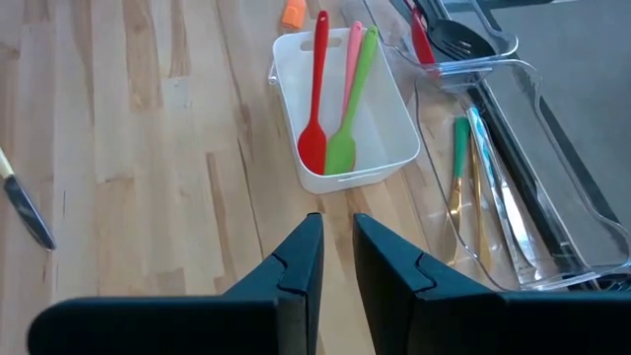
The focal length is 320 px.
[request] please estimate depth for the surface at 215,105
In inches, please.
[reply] 17.4
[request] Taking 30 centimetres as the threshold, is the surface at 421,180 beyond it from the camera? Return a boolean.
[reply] true
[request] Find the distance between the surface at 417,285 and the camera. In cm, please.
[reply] 6.1
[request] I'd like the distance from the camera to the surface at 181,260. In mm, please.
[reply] 361
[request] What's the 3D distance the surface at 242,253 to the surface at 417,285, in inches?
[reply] 13.2
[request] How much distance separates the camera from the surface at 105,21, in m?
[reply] 0.476
